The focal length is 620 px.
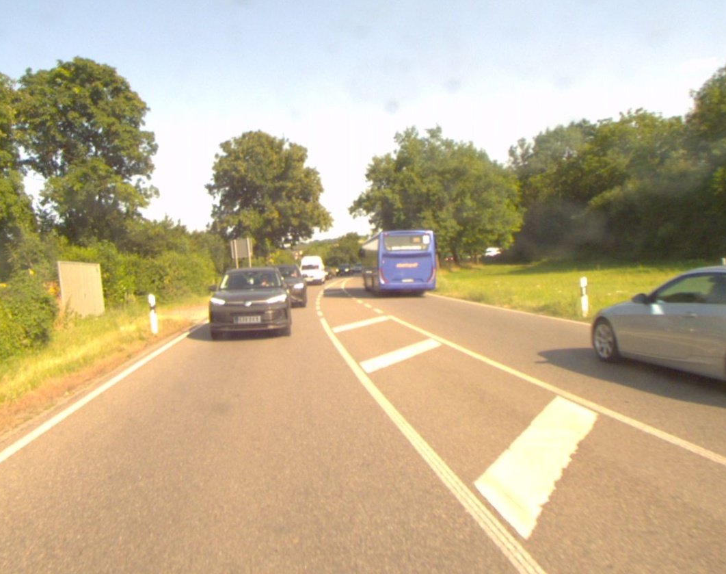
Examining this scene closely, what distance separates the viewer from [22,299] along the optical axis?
14102mm

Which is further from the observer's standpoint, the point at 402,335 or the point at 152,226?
the point at 152,226

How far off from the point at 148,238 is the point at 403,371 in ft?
135

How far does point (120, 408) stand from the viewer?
293 inches

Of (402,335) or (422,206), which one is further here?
(422,206)

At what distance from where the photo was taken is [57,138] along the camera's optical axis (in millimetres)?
39523

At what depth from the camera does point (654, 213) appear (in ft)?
214

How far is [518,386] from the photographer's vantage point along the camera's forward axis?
863 centimetres

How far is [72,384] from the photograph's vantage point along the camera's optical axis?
8922 millimetres

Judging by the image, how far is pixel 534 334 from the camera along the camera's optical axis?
14.3 m

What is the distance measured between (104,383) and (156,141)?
35892mm

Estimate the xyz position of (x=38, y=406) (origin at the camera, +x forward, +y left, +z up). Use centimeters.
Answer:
(747, 424, -156)

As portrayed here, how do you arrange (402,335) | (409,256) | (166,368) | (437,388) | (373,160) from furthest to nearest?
(373,160), (409,256), (402,335), (166,368), (437,388)

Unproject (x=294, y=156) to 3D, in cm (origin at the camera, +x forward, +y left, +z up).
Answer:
(5410, 648, 1144)

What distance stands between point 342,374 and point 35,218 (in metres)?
40.7

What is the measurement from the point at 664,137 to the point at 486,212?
1366 inches

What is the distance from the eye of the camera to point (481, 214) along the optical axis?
67.6 m

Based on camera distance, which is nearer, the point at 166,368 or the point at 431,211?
the point at 166,368

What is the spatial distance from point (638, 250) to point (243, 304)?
61316mm

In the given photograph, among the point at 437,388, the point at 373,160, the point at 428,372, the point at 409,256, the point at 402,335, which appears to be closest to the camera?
the point at 437,388

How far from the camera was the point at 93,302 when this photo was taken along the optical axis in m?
25.9

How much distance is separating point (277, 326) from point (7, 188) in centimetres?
2882

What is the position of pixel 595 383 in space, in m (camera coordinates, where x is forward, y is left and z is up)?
(8.74, -2.88, -1.24)
